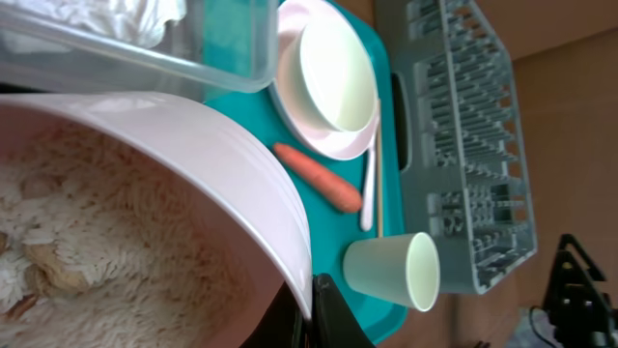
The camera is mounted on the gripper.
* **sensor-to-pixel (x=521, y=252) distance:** 67.4 cm
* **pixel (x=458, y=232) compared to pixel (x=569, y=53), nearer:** pixel (x=458, y=232)
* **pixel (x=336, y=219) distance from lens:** 35.8 cm
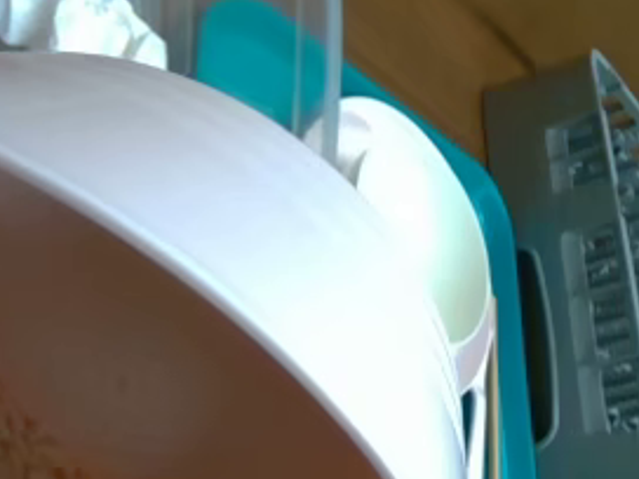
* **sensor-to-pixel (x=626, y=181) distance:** 72.6 cm
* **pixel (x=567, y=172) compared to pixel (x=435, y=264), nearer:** pixel (x=435, y=264)
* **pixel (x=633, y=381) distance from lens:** 48.8 cm
